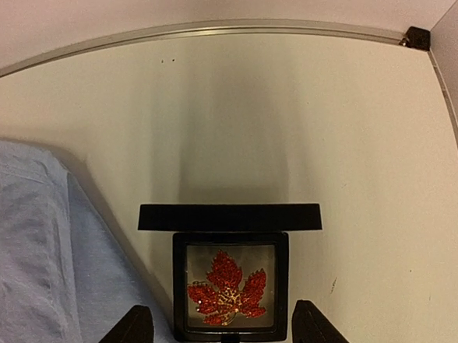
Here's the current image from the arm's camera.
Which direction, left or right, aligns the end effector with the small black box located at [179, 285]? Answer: Pretty sure it's left.
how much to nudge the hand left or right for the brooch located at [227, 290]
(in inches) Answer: 0.2 in to the right, more or less.
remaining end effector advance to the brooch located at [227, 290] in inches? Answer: Around 1.8 in to go.
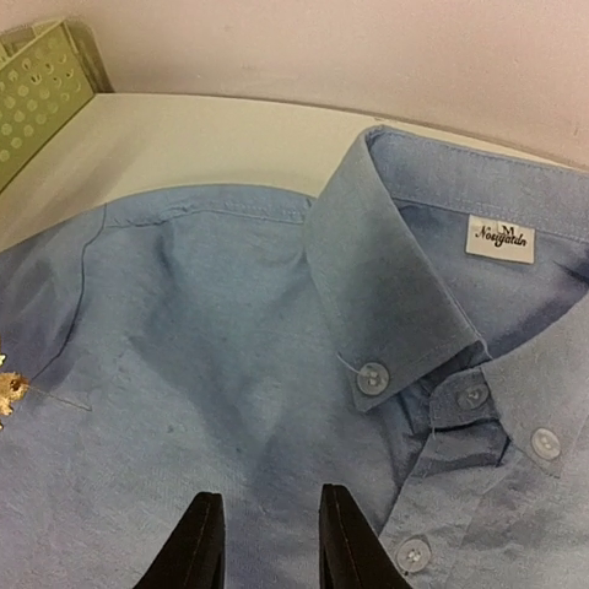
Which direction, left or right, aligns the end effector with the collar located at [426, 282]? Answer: Pretty sure it's right.
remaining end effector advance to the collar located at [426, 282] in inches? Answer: Around 2.4 in to go.
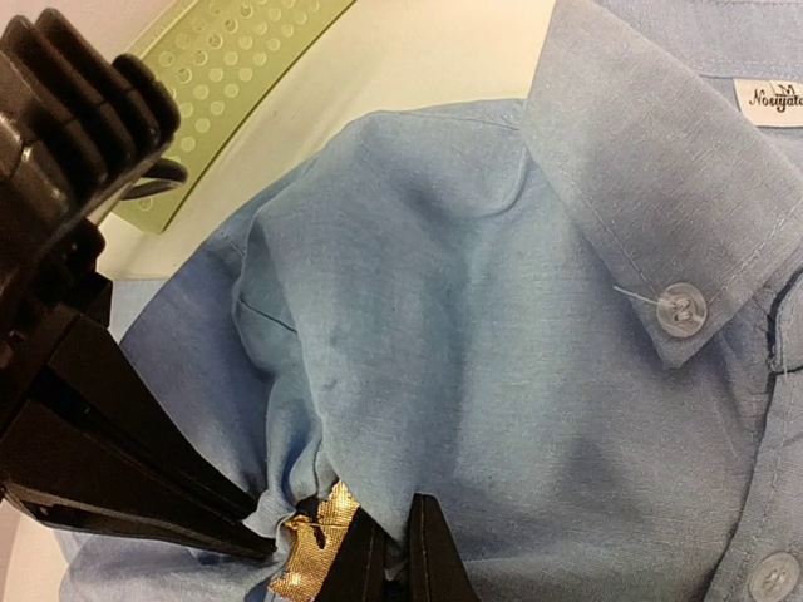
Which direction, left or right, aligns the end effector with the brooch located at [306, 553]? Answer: Pretty sure it's left.
